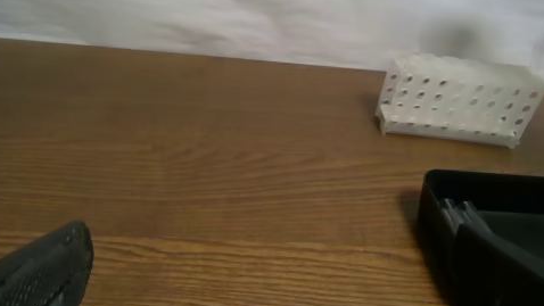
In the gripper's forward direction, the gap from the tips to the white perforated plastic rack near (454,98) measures thirty-six centimetres.
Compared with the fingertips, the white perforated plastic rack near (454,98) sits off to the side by twenty-two centimetres right.
